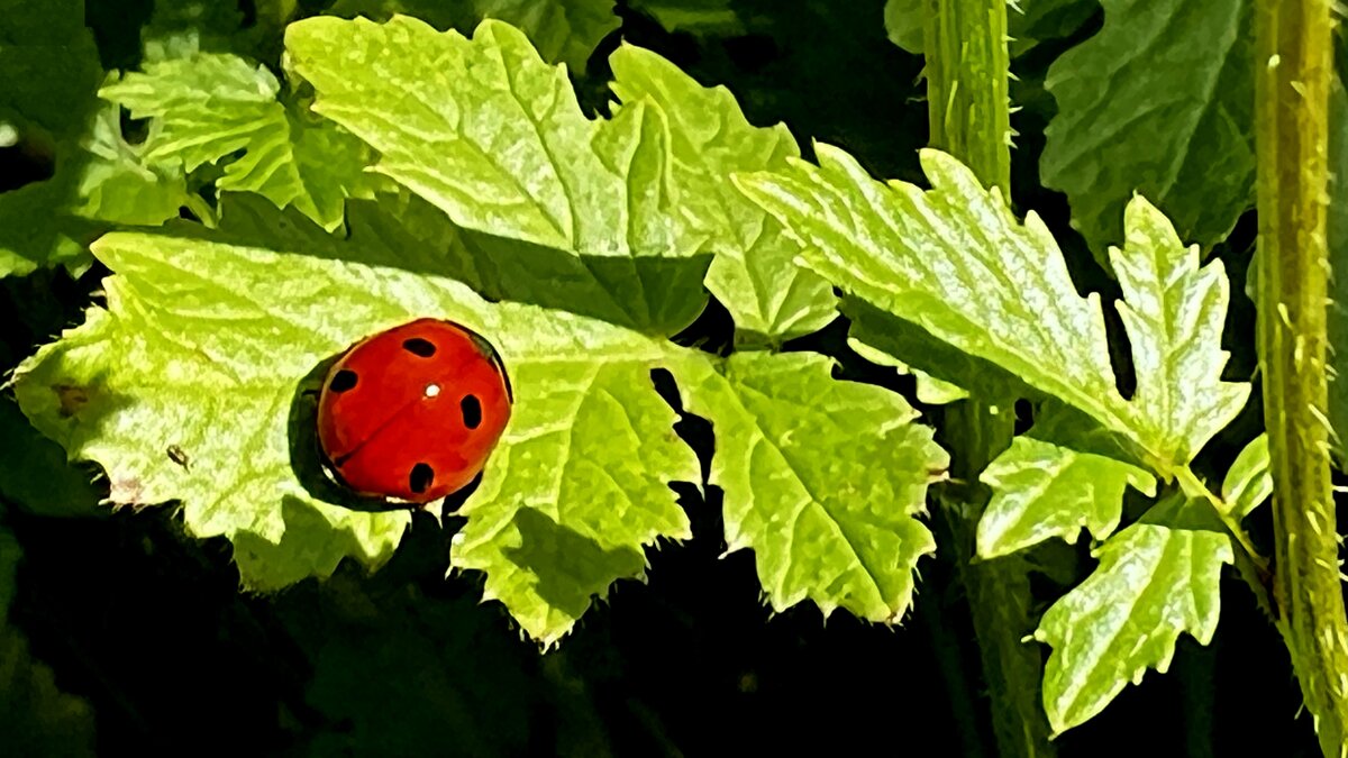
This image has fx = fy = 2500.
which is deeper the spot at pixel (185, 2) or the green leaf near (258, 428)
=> spot at pixel (185, 2)
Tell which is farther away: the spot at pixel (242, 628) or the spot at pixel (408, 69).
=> spot at pixel (242, 628)
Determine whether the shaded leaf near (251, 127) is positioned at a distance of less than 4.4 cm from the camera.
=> no
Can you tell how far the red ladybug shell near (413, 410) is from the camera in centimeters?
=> 8.6
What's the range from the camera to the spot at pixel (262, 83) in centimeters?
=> 9.4
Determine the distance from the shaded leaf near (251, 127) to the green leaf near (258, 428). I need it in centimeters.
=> 1.8
